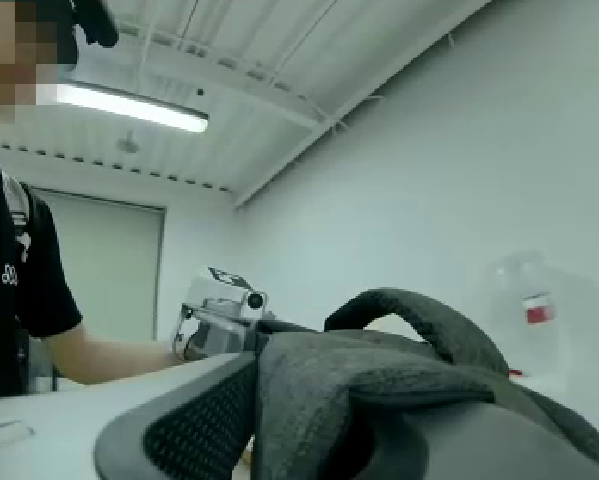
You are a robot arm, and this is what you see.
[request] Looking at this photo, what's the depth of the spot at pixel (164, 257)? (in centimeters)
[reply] 308.2cm
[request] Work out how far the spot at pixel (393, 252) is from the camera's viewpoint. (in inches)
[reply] 69.2in
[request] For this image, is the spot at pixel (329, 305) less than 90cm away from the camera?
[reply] no
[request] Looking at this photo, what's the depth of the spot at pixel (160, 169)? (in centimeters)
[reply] 304.8cm
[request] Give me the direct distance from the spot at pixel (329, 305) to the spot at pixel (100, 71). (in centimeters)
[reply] 278.0cm
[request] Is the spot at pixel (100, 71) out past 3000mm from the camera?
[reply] no
